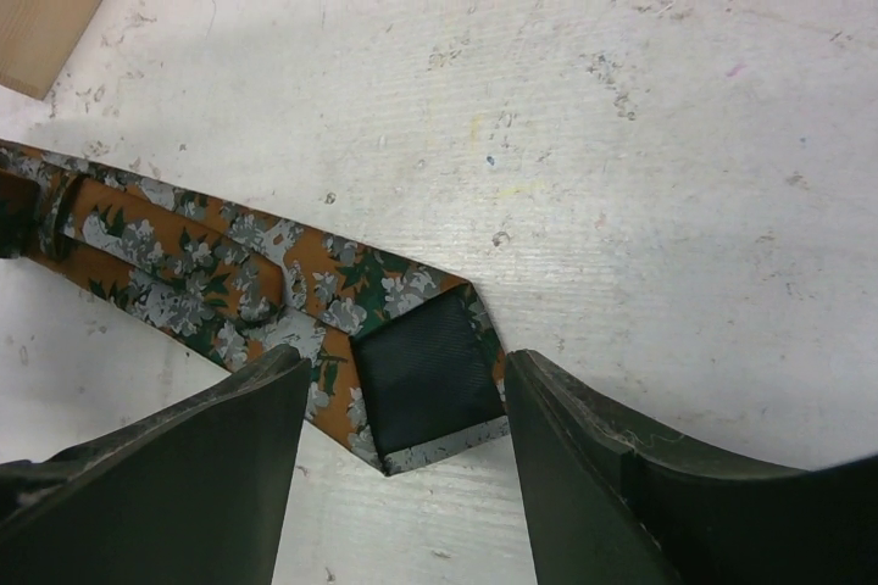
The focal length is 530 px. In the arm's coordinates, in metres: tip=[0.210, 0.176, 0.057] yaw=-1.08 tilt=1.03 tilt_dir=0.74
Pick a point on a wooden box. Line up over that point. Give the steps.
Wooden box: at (6, 39)
Where the gripper would land: (459, 354)
Error right in the picture ≈ -0.244 m
Error up in the picture ≈ 0.168 m
Picture right, in the arm's axes = (cos(yaw), sin(yaw)) = (cos(-1.08), sin(-1.08)) = (0.471, -0.882)
Picture up, in the arm's axes = (-sin(yaw), cos(yaw)) = (0.882, 0.471)
Move = error right × picture right + error up × picture up = -0.244 × (0.471, -0.882) + 0.168 × (0.882, 0.471) = (0.033, 0.294) m
Target = tip + move = (0.210, 0.176) + (0.033, 0.294) = (0.243, 0.470) m
Length of the move = √(0.033² + 0.294²) = 0.296 m
Lined up to begin with (within 0.02 m)? 0.296 ≥ 0.02, so no
